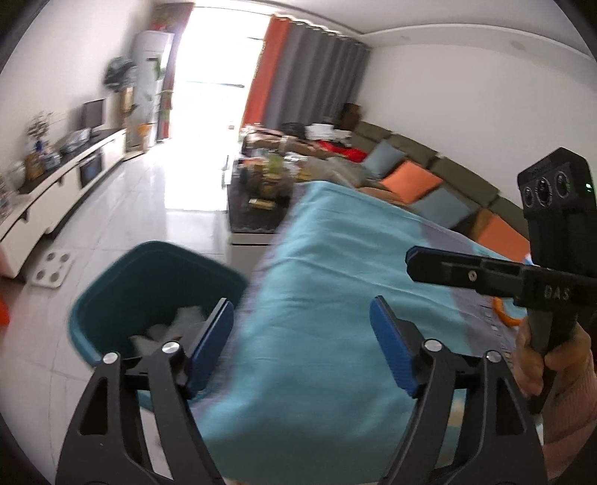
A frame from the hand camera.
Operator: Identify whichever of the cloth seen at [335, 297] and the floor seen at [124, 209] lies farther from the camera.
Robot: The floor
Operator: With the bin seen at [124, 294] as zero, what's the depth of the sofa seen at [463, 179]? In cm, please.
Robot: 127.0 cm
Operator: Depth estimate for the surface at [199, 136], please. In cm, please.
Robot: 298.4 cm
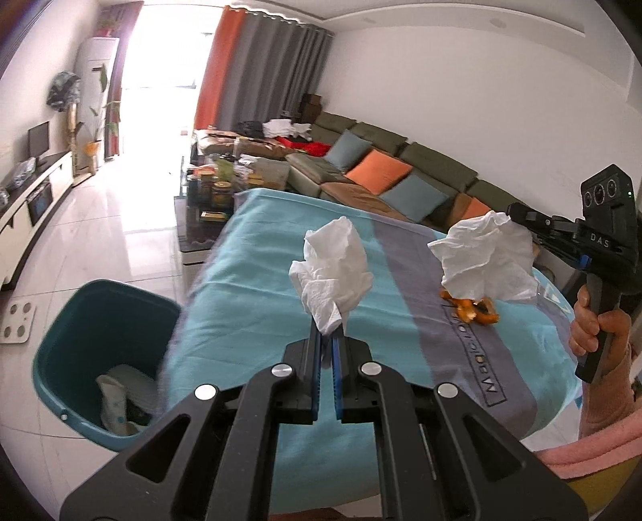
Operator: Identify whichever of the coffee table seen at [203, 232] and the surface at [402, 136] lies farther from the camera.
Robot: The surface at [402, 136]
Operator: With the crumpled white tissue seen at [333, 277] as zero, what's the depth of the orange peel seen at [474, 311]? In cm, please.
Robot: 15.1 cm
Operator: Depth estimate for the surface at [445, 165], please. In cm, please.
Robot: 163.0 cm
